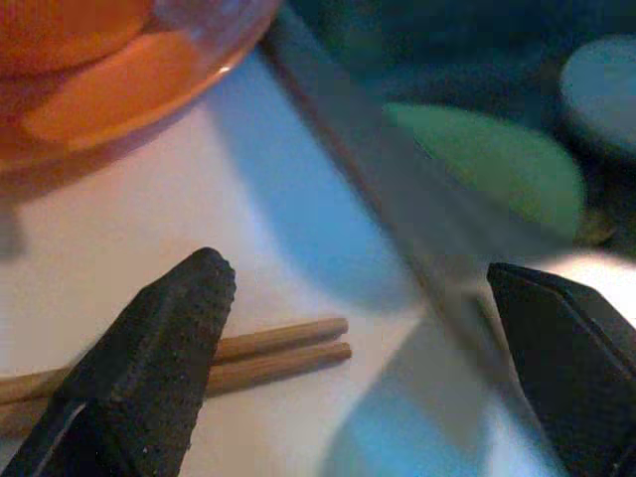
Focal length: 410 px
closer to camera: the surface at (259, 301) or the surface at (285, 452)?
surface at (285, 452)
Is the surface at (273, 97) or is the surface at (414, 327) the farther one from the camera?
surface at (273, 97)
How far is the surface at (498, 288) from me, looking through this camera, in centimeters? Roughly is fine.
10
I'd like to know which is nearer the camera: the surface at (171, 145) or the surface at (351, 332).
surface at (351, 332)
